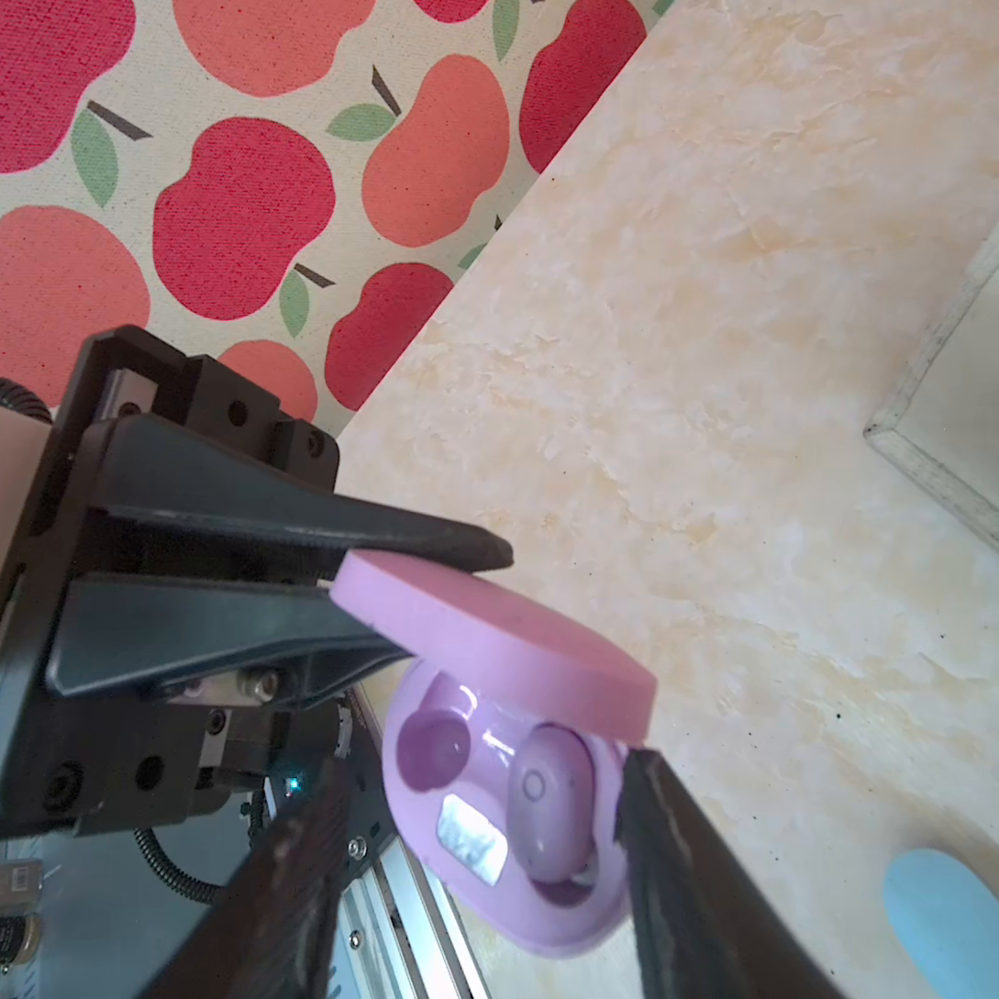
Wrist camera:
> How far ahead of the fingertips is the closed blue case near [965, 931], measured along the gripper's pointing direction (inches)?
Looks like 3.0 inches.
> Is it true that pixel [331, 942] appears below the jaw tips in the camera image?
Yes.
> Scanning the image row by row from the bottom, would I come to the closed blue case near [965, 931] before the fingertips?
Yes.
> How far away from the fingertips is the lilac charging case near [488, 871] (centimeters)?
It measures 1.8 centimeters.
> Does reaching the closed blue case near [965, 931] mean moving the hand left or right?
Right, judging by the image.
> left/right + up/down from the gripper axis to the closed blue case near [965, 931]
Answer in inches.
It's 7.5 inches right and 7.1 inches down in the gripper's frame.
